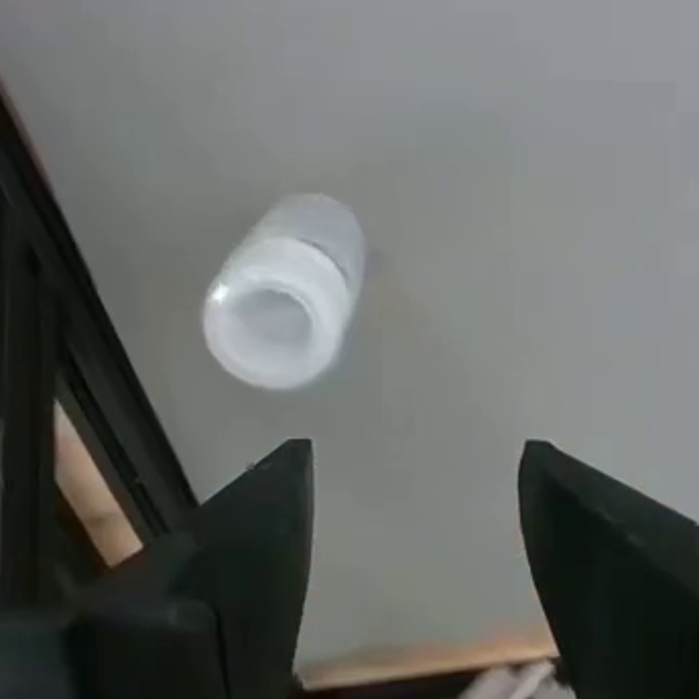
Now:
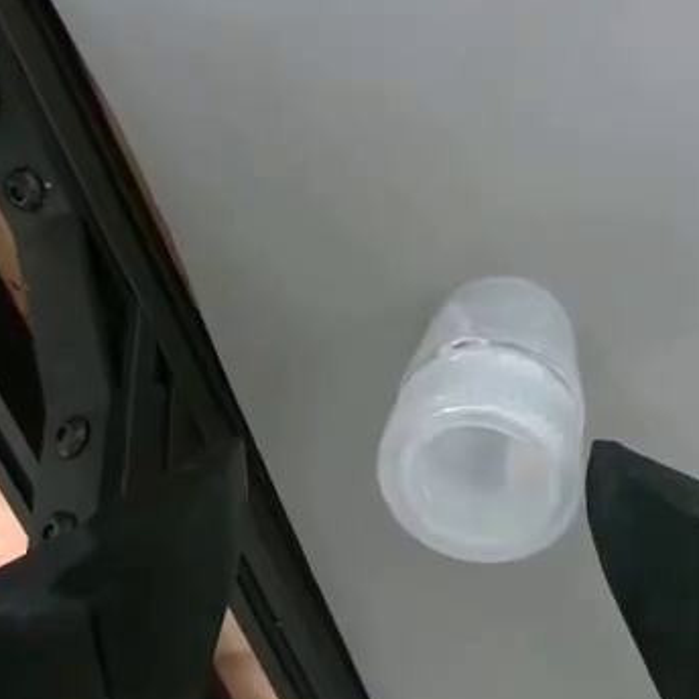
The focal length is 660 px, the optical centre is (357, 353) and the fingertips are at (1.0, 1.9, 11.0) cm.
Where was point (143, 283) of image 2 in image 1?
[12, 187]
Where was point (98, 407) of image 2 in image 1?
out of view
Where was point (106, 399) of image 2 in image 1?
out of view
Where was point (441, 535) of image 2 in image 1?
[243, 366]
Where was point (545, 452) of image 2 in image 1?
[320, 313]
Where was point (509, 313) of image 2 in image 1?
[312, 222]
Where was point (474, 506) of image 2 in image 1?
[267, 344]
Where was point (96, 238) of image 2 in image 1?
out of view
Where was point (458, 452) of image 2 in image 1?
[261, 306]
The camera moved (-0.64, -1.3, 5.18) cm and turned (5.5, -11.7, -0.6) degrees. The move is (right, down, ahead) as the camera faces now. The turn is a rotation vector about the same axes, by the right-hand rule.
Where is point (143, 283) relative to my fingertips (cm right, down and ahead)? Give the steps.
In image 1: (12, 187)
Lens distortion: small
Without the rotation = (12, 187) rotated by (-5.5, 11.7, 0.6) degrees = (175, 261)
Disparity in x = 175 - 143 = 32 px
Pixels from centre = 175 - 357 = -182 px
Depth = (focal length * move right - pixels from centre * move ahead) / disparity = (660 * (-0.64) - (-182) * 5.18) / 32 = (-422.4 - (-942.76)) / 32 = 520.36 / 32 = 16.3 cm
Right of the camera = (x - centre x) * depth / focal length = (143 - 357) * 16.3 / 660 = -5.3 cm
Down from the camera = (y - centre y) * depth / focal length = (283 - 353) * 16.3 / 660 = -1.7 cm
Offset = (right, down, depth) - fingertips = (-5.3, -1.7, 16.3) - (1.0, 1.9, 11.0) = (-6.3, -3.6, 5.3) cm
Is that point where the fingertips would close? no
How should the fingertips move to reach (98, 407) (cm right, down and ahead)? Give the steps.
In image 1: out of view, so can't triangulate
Estimated depth ≈ 14.3 cm
Right of the camera = (x - centre x) * depth / focal length = (98 - 357) * 14.3 / 660 = -5.6 cm
Down from the camera = (y - centre y) * depth / focal length = (407 - 353) * 14.3 / 660 = 1.2 cm
Offset = (right, down, depth) - fingertips = (-5.6, 1.2, 14.3) - (1.0, 1.9, 11.0) = (-6.6, -0.7, 3.3) cm
Is that point where the fingertips would close? no
